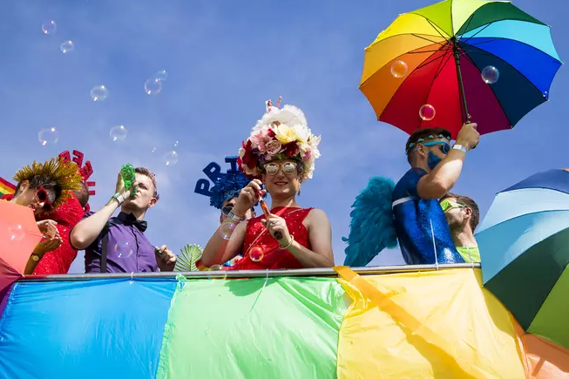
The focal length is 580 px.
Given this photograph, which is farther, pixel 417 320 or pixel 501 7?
pixel 501 7

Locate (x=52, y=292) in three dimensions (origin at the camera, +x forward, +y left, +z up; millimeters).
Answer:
(3139, 1238, -549)

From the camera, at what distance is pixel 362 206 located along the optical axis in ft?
14.7

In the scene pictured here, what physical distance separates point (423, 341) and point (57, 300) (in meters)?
1.90

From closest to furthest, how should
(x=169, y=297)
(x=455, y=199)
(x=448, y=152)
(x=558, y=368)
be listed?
(x=558, y=368) → (x=169, y=297) → (x=448, y=152) → (x=455, y=199)

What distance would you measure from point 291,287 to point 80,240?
1.47m

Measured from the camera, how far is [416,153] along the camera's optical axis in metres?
4.05

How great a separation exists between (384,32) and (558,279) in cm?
262

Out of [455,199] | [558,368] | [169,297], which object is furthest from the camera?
[455,199]

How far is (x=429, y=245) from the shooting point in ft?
12.1

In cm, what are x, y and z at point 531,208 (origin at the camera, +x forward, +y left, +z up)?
(285, -123, -10)

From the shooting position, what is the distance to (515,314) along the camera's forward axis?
2.72 m

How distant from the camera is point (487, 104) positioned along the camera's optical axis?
4313 mm

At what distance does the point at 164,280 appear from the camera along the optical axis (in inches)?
125

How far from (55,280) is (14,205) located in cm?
53

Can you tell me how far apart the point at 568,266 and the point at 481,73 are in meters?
2.03

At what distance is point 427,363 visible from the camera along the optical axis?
2579mm

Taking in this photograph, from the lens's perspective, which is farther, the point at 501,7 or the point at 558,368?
the point at 501,7

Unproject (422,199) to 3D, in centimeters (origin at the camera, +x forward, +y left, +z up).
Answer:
(382, -92, -6)

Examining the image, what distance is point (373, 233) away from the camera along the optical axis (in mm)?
4222

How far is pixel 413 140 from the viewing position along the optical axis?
4121 millimetres

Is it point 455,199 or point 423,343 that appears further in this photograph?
point 455,199

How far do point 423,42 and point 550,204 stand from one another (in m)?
1.91
